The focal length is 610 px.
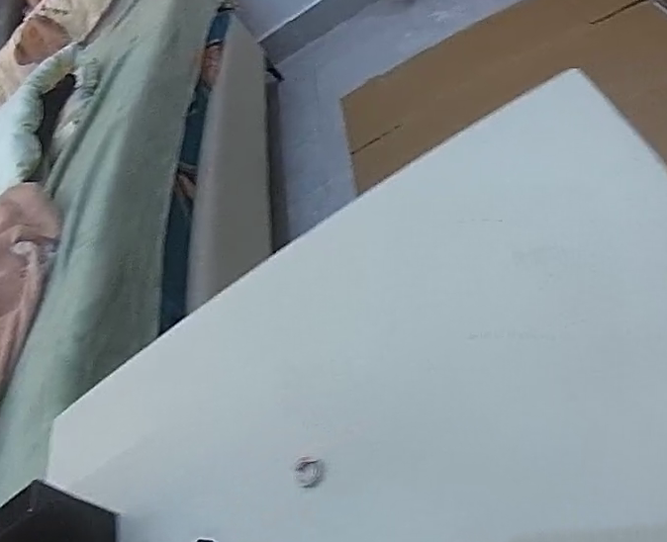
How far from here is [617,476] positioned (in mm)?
173

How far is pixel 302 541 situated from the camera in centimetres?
24.0

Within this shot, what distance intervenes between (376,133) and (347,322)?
1006mm

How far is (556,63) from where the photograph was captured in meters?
1.042

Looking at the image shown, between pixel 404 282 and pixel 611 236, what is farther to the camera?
pixel 404 282

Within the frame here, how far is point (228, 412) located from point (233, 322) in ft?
0.196

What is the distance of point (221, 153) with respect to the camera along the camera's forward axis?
1042 mm

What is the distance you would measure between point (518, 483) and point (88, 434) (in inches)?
12.47

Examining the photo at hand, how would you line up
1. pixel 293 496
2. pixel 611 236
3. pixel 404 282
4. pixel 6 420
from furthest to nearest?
1. pixel 6 420
2. pixel 404 282
3. pixel 293 496
4. pixel 611 236

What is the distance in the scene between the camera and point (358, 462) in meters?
0.244

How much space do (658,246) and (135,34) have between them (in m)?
1.236

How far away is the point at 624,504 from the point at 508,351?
79 mm

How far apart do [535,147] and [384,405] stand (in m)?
0.143

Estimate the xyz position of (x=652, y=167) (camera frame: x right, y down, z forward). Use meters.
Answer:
(0.132, -0.048, 0.231)

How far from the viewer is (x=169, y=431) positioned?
338 millimetres

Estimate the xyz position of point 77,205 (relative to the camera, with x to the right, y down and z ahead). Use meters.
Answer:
(-0.320, -0.089, 0.708)

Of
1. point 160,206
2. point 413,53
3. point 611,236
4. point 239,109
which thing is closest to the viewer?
point 611,236

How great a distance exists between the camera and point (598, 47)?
100.3 centimetres

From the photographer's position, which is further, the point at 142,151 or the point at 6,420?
the point at 142,151

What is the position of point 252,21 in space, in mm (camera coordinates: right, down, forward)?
(-271, -749, 1720)

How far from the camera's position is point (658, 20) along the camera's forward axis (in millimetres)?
956

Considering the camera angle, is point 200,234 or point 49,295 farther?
point 200,234

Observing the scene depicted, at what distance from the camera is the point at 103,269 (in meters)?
0.621
